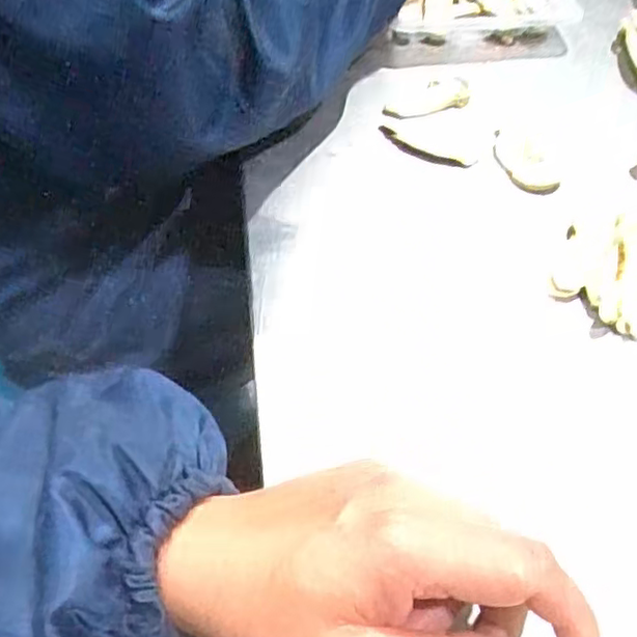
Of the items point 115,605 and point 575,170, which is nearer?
point 115,605

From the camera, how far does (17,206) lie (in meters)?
0.470

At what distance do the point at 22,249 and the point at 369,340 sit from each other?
0.889 feet

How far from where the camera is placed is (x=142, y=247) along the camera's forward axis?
49.7cm

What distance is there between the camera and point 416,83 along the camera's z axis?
46.8 cm

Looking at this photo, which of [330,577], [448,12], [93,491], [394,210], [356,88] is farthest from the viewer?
[448,12]

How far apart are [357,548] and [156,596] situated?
2.99 inches

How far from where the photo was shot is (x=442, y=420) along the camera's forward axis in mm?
388

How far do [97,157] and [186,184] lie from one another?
2.28 inches

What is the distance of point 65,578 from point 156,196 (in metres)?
0.294

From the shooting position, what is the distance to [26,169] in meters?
0.437

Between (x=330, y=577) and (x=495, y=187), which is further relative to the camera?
(x=495, y=187)

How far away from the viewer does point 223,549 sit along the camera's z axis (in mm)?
242

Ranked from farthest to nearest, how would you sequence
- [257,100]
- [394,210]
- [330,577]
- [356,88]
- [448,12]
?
1. [448,12]
2. [356,88]
3. [394,210]
4. [257,100]
5. [330,577]

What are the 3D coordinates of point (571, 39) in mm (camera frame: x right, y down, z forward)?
(190, -210, 509)

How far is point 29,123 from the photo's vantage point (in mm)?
395

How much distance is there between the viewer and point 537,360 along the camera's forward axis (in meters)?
0.371

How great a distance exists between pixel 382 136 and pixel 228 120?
101 mm

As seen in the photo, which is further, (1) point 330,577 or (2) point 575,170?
(2) point 575,170

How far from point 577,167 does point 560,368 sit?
0.142 metres

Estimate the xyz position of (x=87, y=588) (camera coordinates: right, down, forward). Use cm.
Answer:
(-7.7, 9.0, 22.6)

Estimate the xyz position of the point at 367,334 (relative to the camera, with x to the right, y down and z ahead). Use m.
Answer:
(0.030, 0.010, 0.406)

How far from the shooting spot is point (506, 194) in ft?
1.358
